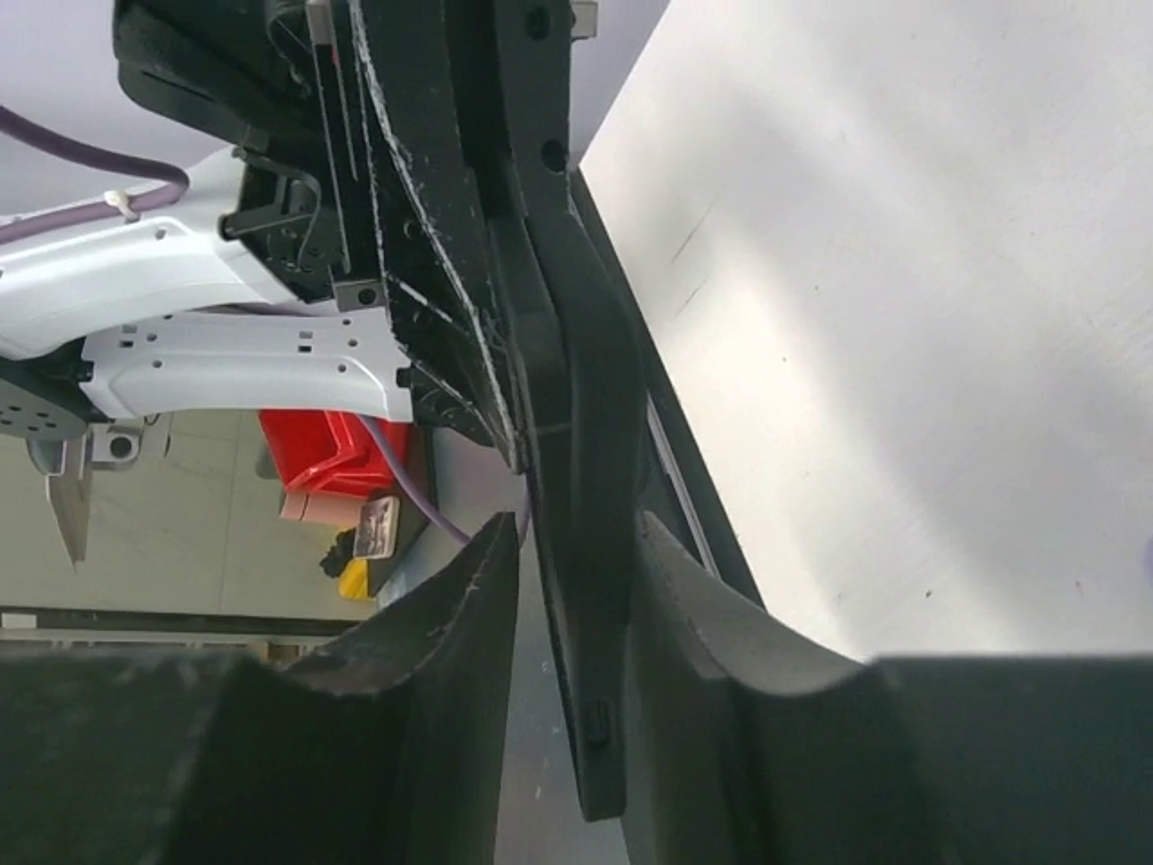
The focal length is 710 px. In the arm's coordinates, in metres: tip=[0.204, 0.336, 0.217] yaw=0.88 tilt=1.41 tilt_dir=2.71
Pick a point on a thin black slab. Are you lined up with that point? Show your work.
Thin black slab: at (593, 543)
Going straight down, the gripper lands at: (1057, 601)
Error right in the image ≈ 0.021 m (as if seen from straight overhead; perspective puts the point's pixel left of the landing spot)
Error up in the image ≈ -0.010 m (as if seen from straight overhead; perspective puts the point's pixel above the landing spot)
Image right, in the arm's axes = (cos(yaw), sin(yaw)) = (cos(0.88), sin(0.88)) = (0.637, 0.771)
Image up, in the arm's axes = (-sin(yaw), cos(yaw)) = (-0.771, 0.637)
Move = error right · image right + error up · image up = 0.021 · (0.637, 0.771) + (-0.010) · (-0.771, 0.637) = (0.021, 0.010) m
Target = tip + move = (0.204, 0.336) + (0.021, 0.010) = (0.225, 0.346) m
Length of the move = √(0.021² + 0.010²) = 0.023 m
Lined up (within 0.02 m)? 0.023 ≥ 0.02, so no
